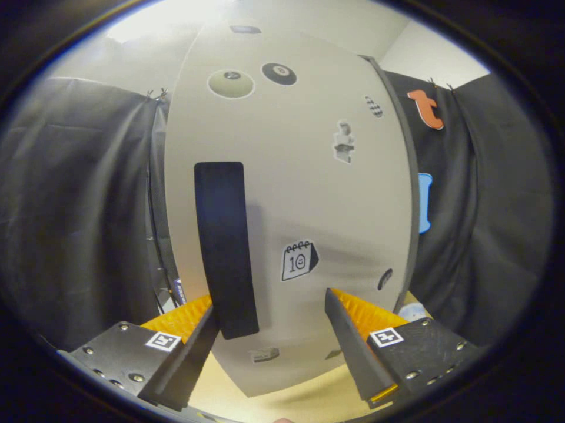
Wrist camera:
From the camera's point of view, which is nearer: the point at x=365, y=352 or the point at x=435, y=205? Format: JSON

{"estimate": "point at x=365, y=352"}

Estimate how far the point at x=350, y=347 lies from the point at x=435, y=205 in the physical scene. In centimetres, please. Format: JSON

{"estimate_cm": 89.1}

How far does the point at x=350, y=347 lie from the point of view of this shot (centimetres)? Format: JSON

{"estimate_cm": 7.5}

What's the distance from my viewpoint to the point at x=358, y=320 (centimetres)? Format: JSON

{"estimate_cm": 9.2}

